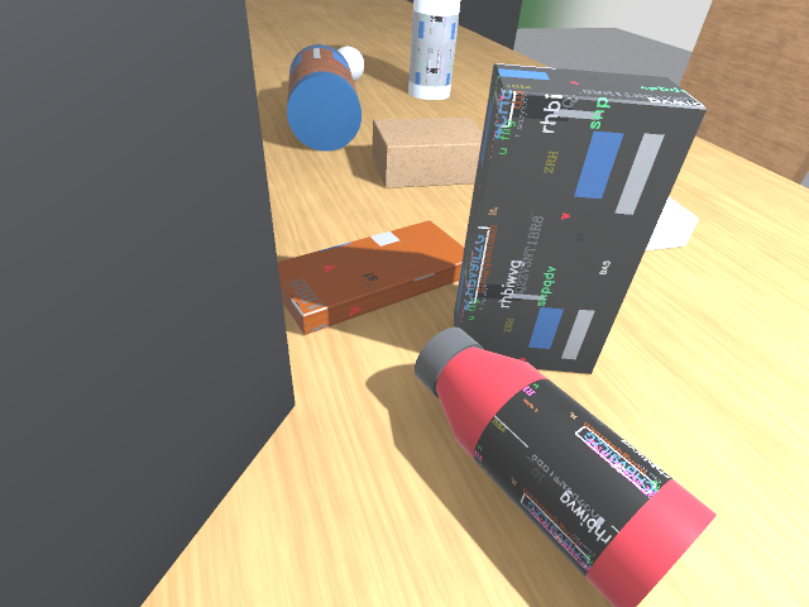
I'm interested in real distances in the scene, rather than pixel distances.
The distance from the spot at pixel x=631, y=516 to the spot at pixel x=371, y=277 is 17.7 cm.
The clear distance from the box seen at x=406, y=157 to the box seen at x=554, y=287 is 16.0 cm.
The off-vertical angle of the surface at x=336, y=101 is 0°.
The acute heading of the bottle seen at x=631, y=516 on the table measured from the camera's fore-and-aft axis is 40°.
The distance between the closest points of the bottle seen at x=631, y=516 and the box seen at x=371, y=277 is 6.2 cm.
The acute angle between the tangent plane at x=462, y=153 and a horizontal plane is 90°.
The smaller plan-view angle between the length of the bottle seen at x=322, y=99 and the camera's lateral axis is 81°.
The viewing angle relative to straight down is 51°.
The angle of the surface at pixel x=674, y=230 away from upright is 0°.
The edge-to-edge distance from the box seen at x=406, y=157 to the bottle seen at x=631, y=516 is 20.4 cm.
